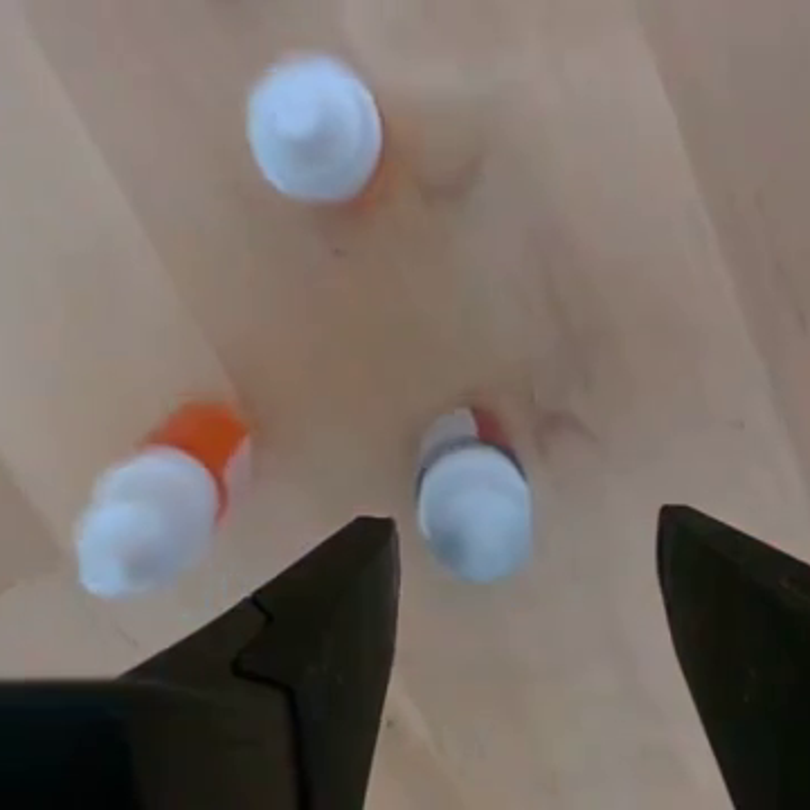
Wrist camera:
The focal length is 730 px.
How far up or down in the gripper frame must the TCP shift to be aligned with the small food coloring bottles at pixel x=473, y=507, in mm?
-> up 7 mm
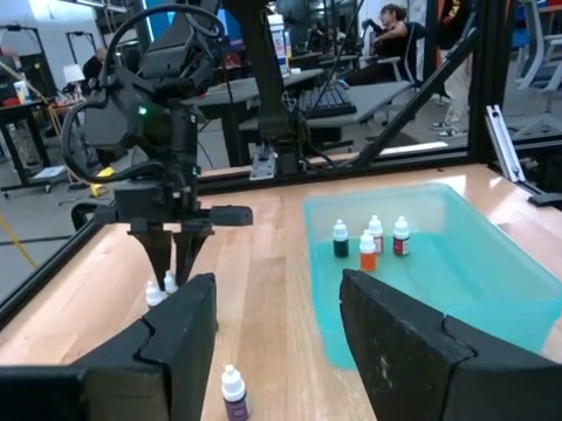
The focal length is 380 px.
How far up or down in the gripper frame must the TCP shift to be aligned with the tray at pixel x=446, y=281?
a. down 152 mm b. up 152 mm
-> a.
